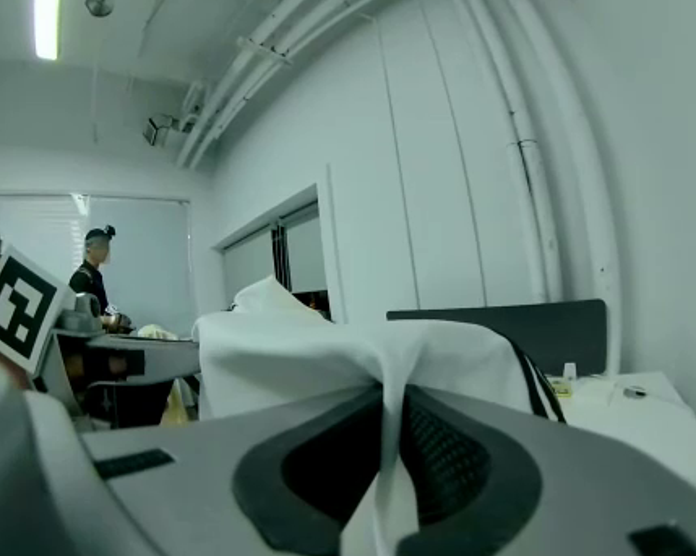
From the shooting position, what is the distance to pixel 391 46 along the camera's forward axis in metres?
1.02

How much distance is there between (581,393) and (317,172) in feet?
5.32

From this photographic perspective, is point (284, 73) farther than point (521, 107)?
Yes

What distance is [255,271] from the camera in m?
2.41

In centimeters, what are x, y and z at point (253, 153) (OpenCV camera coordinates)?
(-89.4, -111.8, 208.8)

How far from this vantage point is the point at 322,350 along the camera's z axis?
11.6 centimetres

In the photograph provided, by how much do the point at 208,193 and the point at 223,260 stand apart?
0.86 metres

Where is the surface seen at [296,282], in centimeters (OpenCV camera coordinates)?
(-42.2, 4.0, 201.9)

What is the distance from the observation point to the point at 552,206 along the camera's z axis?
633 mm

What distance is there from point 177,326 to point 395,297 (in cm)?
279.7

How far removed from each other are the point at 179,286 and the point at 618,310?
3.65m

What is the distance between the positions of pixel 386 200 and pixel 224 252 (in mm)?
2524

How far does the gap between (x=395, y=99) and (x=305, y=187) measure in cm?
77.5

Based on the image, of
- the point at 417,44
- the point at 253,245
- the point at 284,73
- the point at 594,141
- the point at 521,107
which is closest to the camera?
the point at 594,141

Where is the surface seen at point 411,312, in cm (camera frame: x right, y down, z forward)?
(24.7, 13.7, 94.2)

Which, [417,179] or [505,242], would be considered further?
[417,179]

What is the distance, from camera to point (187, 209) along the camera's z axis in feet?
9.25

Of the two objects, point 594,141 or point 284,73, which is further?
point 284,73

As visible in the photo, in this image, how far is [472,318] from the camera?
75.5 centimetres

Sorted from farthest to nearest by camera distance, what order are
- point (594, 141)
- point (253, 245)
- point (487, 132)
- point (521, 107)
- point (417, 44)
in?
1. point (253, 245)
2. point (417, 44)
3. point (487, 132)
4. point (521, 107)
5. point (594, 141)

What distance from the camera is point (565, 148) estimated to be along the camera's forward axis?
0.58m

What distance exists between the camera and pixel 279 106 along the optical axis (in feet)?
5.85

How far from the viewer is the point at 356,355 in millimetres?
110
